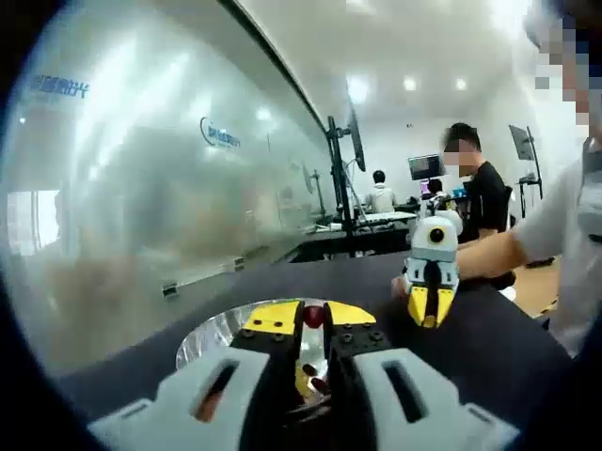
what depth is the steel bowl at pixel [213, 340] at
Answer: 7.3 inches or so.
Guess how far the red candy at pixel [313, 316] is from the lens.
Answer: About 4.4 inches from the camera.
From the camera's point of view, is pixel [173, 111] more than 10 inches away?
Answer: yes
